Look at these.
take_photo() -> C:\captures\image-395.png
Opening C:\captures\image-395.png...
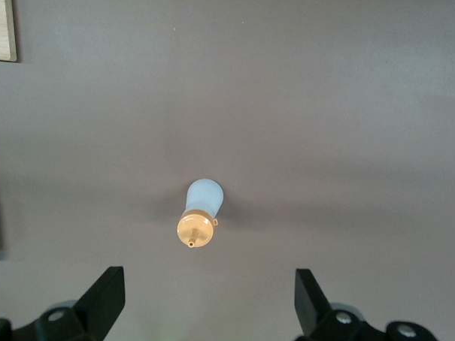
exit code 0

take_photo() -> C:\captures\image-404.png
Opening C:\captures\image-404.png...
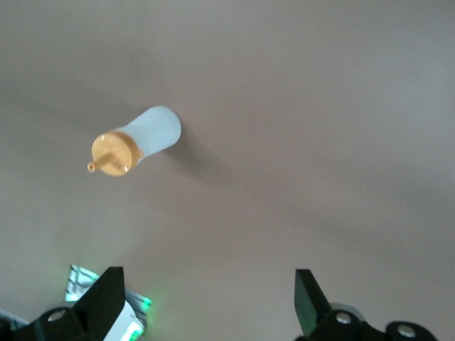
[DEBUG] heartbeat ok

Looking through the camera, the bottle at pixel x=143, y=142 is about 378 millimeters away.
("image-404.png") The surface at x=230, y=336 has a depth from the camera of 646 millimeters.
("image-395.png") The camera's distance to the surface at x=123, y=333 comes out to 666 millimeters.
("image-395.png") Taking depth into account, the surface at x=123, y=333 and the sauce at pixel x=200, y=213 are 441 millimeters apart.
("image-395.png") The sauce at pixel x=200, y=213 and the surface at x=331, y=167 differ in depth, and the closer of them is the sauce at pixel x=200, y=213.
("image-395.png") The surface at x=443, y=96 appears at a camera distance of 517 millimeters.
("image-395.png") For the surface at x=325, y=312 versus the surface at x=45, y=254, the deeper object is the surface at x=45, y=254.
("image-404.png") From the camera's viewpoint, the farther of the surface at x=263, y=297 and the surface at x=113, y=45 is the surface at x=263, y=297.
